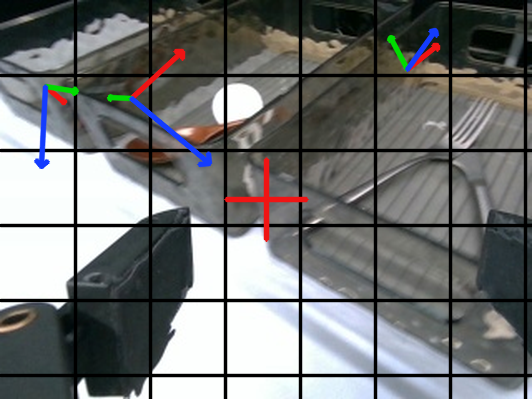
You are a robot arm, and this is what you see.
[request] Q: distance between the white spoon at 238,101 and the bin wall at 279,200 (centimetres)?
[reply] 17.5 cm
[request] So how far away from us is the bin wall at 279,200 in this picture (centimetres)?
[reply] 17.8 cm
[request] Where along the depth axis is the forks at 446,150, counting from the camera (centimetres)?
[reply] 26.9 cm
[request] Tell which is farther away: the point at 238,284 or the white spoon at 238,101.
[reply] the white spoon at 238,101
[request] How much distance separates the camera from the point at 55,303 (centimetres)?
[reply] 22.7 cm
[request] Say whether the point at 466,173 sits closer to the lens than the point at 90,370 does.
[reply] no
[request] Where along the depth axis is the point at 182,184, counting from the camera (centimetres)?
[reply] 23.9 cm
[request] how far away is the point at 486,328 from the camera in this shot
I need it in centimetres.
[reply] 13.6 cm
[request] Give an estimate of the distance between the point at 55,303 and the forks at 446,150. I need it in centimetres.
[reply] 28.8 cm
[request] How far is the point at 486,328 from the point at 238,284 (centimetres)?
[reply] 13.2 cm
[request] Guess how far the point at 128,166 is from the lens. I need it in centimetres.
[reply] 28.2 cm
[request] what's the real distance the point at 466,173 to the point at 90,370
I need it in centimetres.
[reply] 25.8 cm
